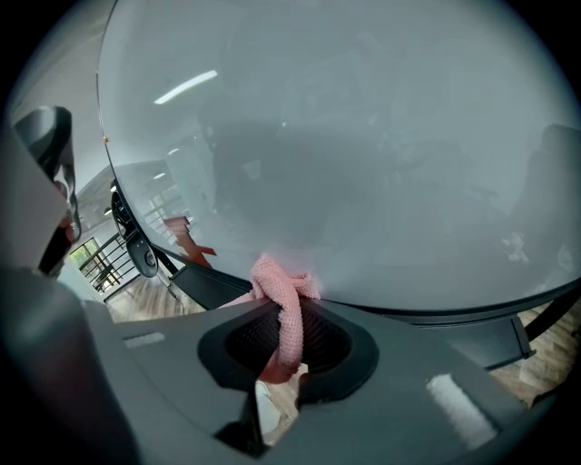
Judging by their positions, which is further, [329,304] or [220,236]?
[220,236]

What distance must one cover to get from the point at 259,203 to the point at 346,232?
2.06 inches

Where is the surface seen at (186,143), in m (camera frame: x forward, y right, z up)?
(0.078, -0.078, 0.065)

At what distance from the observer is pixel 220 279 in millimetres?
172

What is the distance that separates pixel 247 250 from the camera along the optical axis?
113mm

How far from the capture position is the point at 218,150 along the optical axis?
7.2 cm

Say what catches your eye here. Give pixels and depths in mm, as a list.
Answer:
- pink cloth [280,289]: 97 mm

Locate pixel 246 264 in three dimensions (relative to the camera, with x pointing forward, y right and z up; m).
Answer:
(0.128, -0.043, -0.034)

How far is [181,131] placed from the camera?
0.243ft

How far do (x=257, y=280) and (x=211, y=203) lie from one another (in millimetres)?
71

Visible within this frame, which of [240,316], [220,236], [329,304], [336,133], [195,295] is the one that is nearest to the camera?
[336,133]

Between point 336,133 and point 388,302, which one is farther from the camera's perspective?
point 388,302

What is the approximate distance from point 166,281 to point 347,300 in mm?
2340

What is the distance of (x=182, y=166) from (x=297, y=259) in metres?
0.12

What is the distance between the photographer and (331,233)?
72 mm

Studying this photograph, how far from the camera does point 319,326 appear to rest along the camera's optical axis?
0.254 feet

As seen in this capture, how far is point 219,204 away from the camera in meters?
0.10

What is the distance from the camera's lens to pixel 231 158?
0.07 metres
